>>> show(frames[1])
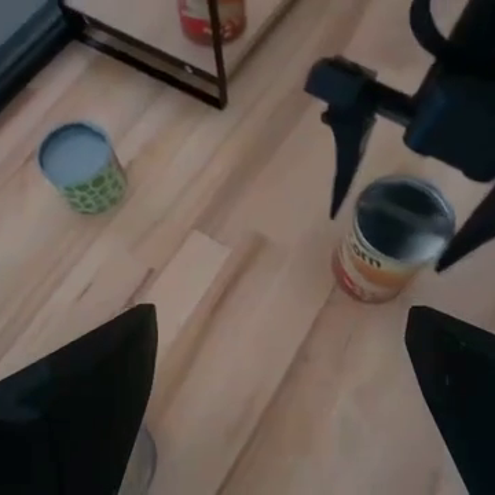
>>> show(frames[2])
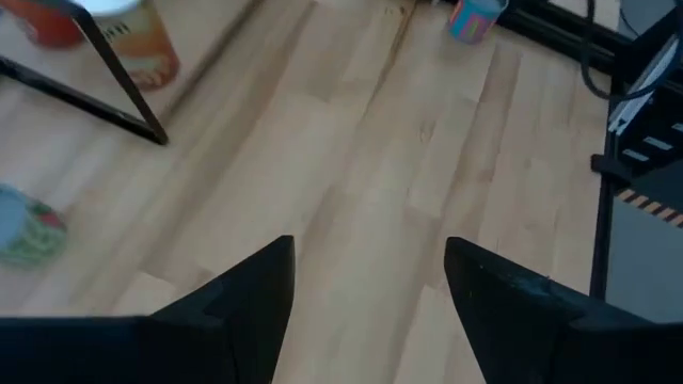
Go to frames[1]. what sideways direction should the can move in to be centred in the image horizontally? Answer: left
